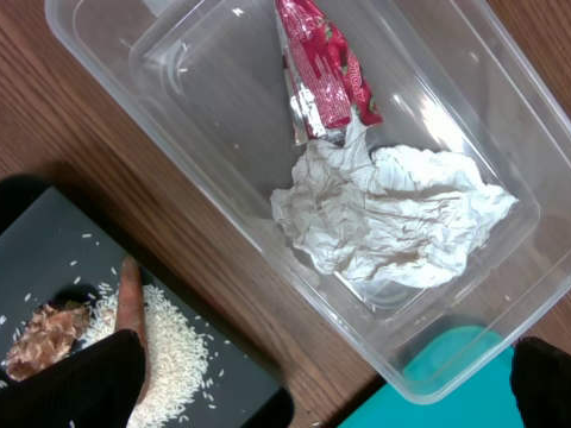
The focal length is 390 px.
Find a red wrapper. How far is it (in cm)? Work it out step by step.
Location: (326, 83)
Edge pixels: (286, 74), (357, 61)
Size in pixels = √((357 − 286)² + (74 − 61)²) = 72 px
Actual size ≈ 5.3 cm
Distance from the camera = focal length × actual size / size in pixels = 390 × 5.3 / 72 = 28.7 cm
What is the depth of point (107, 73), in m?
0.202
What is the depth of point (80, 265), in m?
0.301
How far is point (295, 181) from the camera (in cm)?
30.7
